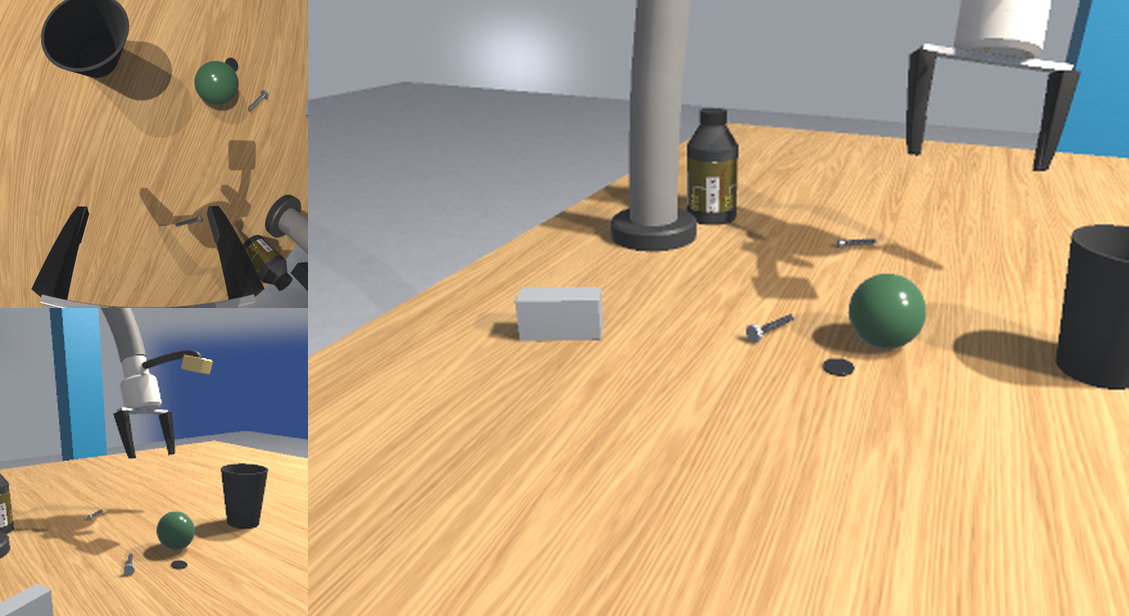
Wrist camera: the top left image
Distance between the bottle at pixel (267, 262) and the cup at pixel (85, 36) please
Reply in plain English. roughly 430 millimeters
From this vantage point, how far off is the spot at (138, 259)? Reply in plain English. The depth is 300 millimeters.
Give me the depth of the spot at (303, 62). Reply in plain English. That's 270 millimeters.
